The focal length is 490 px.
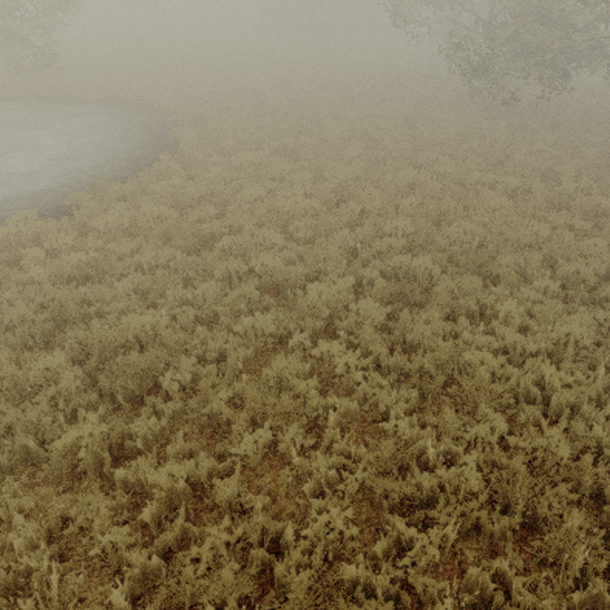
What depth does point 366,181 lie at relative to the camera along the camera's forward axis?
1388 centimetres

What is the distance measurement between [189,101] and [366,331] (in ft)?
59.1

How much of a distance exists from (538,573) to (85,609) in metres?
4.07

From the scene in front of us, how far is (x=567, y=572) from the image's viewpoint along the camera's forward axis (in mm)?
4574

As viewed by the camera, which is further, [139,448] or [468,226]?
[468,226]

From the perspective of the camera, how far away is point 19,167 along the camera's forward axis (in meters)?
15.5

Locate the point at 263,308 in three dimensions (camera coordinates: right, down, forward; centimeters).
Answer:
(-64, 0, 852)

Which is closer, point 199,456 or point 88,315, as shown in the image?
point 199,456

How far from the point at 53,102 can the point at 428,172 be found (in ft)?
60.7

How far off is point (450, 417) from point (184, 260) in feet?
18.2

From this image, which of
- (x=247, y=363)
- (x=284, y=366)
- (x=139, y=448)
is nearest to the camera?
(x=139, y=448)

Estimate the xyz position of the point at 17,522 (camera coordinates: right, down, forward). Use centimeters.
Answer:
(-263, 198, 546)

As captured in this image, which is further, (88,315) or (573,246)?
(573,246)

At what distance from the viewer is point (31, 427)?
6246 millimetres

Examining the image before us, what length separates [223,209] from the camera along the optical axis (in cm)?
1188

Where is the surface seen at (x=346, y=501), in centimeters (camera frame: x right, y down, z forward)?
(47, 196, 540)

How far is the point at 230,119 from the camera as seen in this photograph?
18691 mm

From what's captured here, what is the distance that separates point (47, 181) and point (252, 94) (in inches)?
465

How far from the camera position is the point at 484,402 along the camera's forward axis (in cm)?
602

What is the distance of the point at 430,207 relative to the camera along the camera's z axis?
11.8 metres

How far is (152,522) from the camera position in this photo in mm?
5425

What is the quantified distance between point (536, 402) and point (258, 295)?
4.46 metres

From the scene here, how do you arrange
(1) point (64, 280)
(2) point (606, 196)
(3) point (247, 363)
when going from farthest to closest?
(2) point (606, 196), (1) point (64, 280), (3) point (247, 363)
